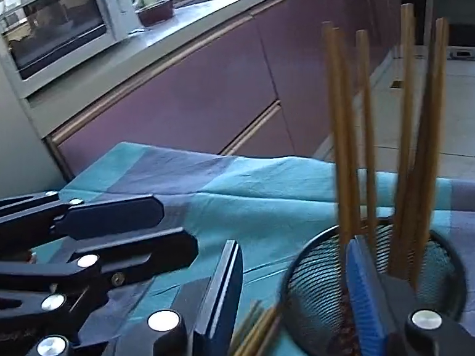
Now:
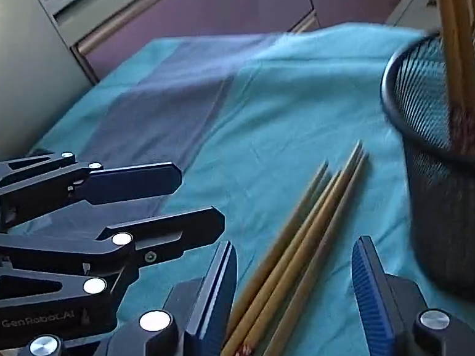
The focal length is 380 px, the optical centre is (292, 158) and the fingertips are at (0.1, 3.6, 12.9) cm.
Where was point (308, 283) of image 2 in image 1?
out of view
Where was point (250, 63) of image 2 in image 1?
[204, 191]
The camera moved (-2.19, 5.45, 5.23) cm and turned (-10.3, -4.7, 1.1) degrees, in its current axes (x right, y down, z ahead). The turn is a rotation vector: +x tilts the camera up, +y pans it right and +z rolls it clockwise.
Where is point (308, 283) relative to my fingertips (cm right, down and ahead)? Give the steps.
Same point in image 1: out of view, so can't triangulate
Depth: about 18.4 cm
Right of the camera: about 0.8 cm
Down from the camera: about 6.3 cm
From the fingertips = (right, down, depth) - fingertips = (0.8, 6.3, 18.4) - (0.1, 3.6, 12.9) = (0.7, 2.7, 5.5) cm
Would the fingertips close on that exact spot? no
